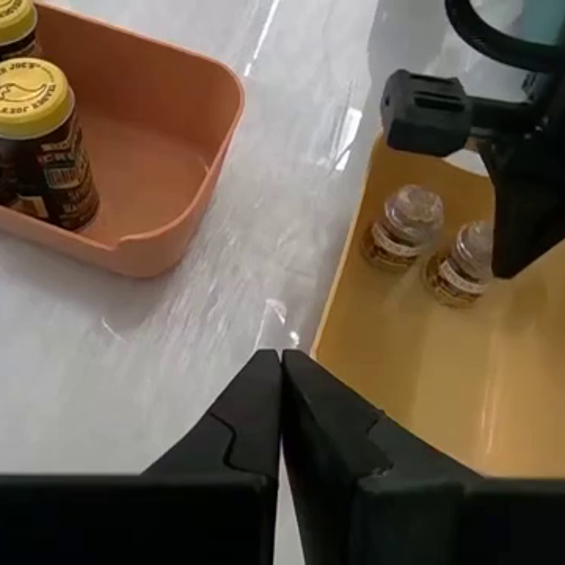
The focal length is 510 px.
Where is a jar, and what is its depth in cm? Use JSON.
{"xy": [22, 94], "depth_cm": 25.9}
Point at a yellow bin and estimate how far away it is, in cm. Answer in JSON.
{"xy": [482, 375], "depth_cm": 33.1}
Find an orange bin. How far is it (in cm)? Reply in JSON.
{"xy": [159, 94], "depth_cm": 36.1}
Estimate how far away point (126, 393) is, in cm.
31.0
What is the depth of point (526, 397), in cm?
30.3
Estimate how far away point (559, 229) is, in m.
0.256
